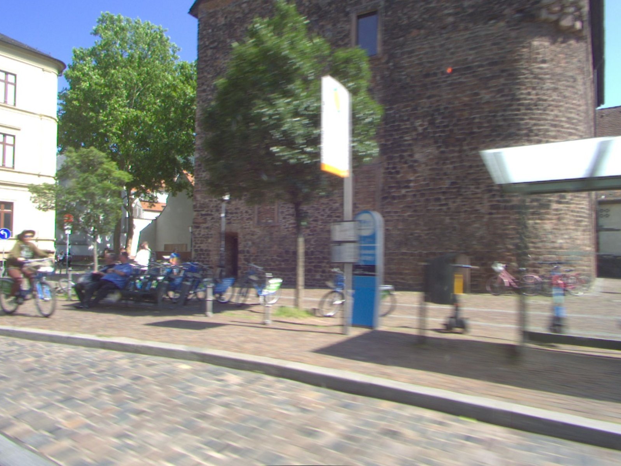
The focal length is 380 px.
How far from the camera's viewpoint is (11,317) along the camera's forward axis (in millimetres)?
7074

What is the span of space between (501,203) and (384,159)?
4.78m

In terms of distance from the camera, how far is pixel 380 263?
684 cm

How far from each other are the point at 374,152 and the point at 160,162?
3104 centimetres

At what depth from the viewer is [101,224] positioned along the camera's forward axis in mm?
12833

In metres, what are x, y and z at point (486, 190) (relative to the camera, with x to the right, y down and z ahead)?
(6.59, -1.53, 14.37)

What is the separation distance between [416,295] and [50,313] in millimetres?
11166

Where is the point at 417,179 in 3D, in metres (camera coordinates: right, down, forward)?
(4.30, -2.07, 15.50)

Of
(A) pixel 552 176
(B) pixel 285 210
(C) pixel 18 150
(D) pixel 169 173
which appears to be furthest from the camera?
(D) pixel 169 173

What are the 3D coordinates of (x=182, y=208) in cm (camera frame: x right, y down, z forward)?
(-1777, -330, 5272)

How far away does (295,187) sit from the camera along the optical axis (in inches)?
316

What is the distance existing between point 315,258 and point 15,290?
11475 millimetres

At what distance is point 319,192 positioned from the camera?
8.26m

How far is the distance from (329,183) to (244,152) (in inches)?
85.4

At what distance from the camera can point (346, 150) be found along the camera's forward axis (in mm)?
6159

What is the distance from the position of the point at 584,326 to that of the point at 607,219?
22177mm

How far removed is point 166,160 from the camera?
39.9 m

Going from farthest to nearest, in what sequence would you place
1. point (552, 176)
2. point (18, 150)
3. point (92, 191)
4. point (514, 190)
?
point (18, 150)
point (92, 191)
point (514, 190)
point (552, 176)

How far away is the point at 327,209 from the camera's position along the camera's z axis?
17.1 metres

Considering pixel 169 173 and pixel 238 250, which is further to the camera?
pixel 169 173

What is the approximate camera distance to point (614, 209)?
24.8 metres

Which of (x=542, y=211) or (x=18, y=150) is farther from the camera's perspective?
(x=18, y=150)

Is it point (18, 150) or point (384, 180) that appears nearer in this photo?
point (384, 180)
